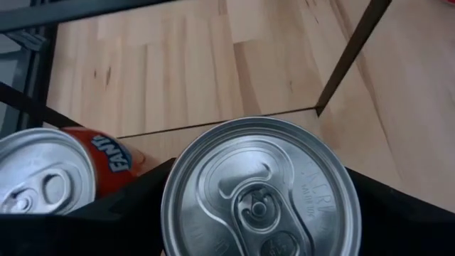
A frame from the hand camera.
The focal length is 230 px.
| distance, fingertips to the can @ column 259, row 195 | 4.1 centimetres |
